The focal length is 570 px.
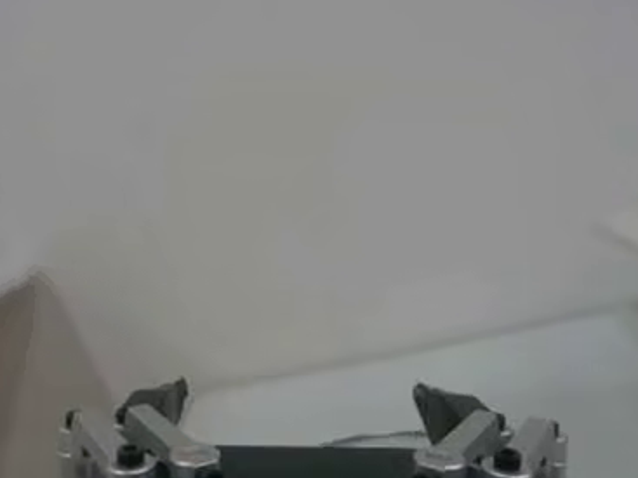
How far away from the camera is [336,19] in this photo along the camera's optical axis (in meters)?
0.580

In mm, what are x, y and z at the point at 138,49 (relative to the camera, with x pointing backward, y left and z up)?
(-603, 194, 202)

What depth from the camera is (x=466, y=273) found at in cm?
63.1

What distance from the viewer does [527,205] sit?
1.997 ft

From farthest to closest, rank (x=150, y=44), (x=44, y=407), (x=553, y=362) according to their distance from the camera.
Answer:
(x=44, y=407) > (x=150, y=44) > (x=553, y=362)

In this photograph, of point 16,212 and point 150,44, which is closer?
point 150,44

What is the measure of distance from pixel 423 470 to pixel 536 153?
508mm

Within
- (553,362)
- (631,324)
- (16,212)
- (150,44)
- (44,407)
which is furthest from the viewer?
(44,407)

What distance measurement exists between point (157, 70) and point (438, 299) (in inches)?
15.54

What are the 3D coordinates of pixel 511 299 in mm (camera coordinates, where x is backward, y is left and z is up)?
(-633, -208, -66)

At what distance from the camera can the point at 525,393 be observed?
1.687ft

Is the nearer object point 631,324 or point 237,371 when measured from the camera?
point 631,324

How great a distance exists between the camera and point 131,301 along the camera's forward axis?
0.675m

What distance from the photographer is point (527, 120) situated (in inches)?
23.19

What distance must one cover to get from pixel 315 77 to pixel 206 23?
0.127 m

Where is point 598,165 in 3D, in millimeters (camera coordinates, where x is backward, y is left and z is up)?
(-593, -280, 73)

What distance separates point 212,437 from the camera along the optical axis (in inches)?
22.54

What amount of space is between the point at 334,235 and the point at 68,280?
329 millimetres

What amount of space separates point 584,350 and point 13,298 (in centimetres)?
65.0

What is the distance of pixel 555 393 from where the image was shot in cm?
50.4

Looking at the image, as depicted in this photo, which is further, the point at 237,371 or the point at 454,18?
the point at 237,371

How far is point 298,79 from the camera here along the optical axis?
597mm

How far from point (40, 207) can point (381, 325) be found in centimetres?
42.2
